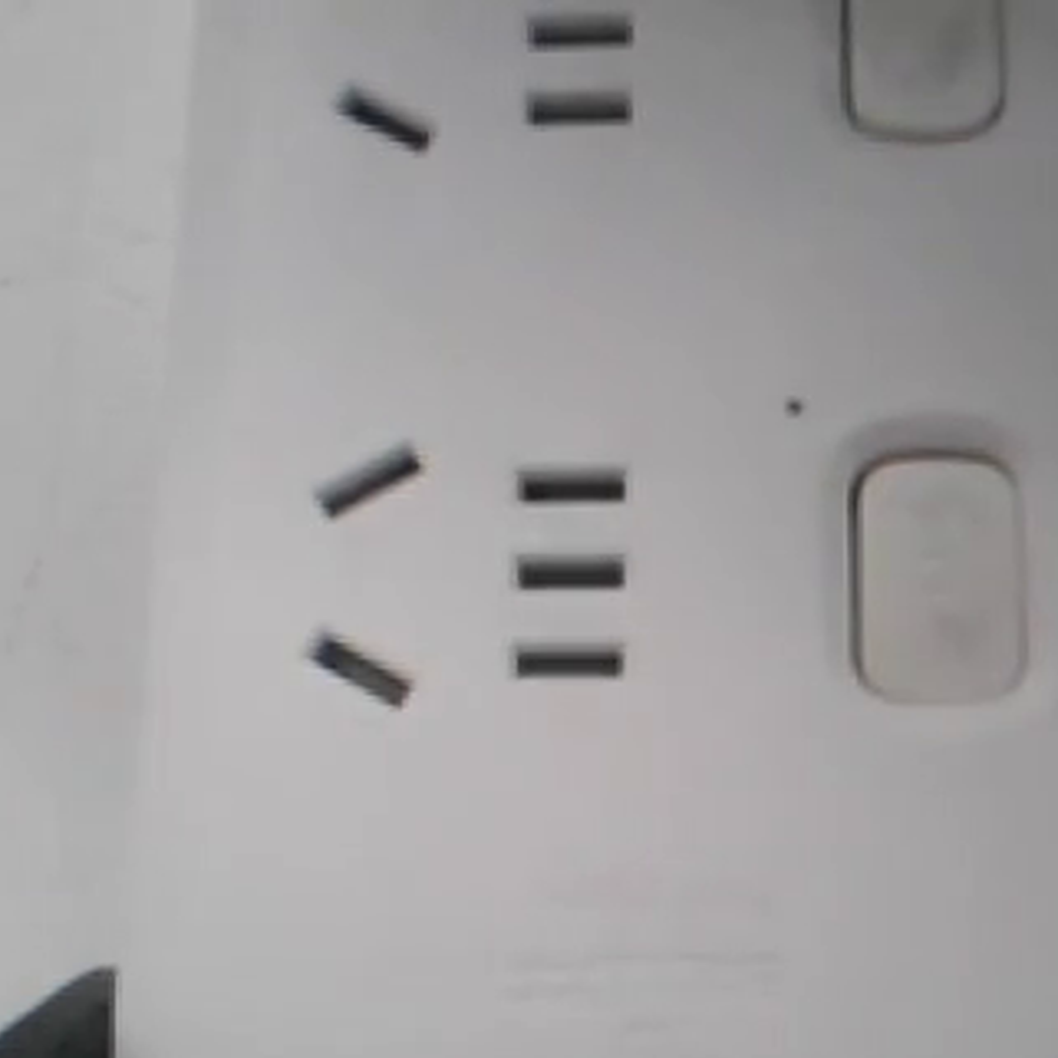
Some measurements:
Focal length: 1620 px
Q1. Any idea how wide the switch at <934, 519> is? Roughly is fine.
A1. 1 cm

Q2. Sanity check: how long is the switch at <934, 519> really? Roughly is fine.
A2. 2 cm

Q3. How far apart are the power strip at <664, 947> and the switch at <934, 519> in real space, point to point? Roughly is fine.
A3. 3 cm

